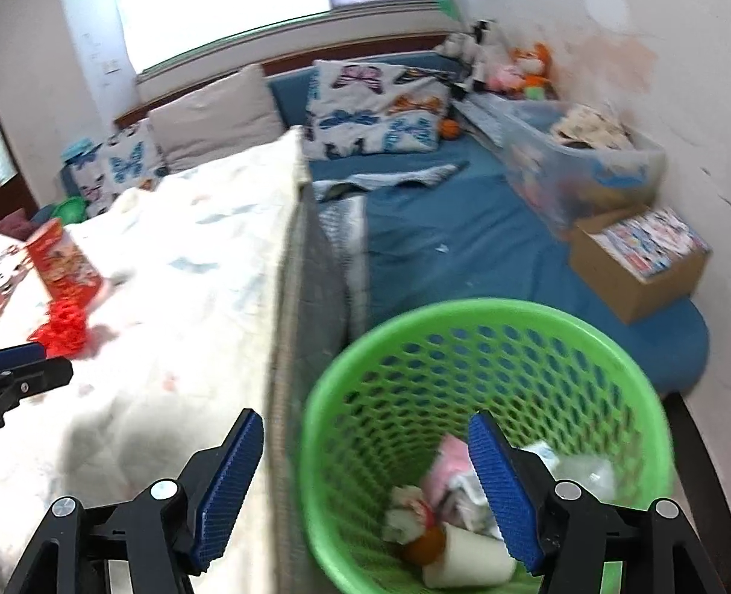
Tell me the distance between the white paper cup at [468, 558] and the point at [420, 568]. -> Just about 6.8 centimeters.
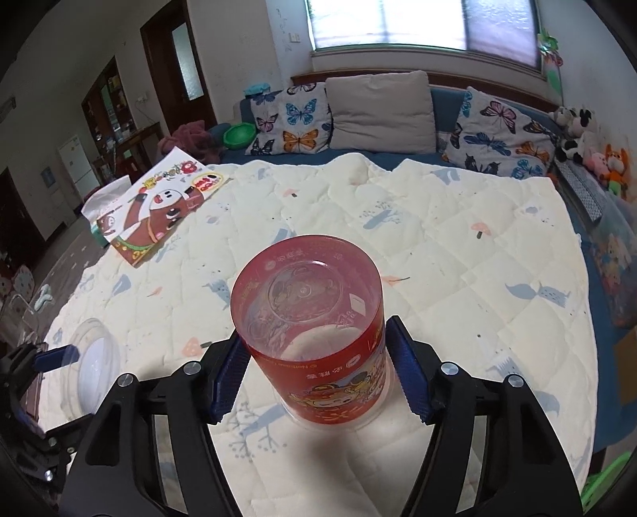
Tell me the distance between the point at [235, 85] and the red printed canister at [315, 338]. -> Just about 215.8 centimeters.
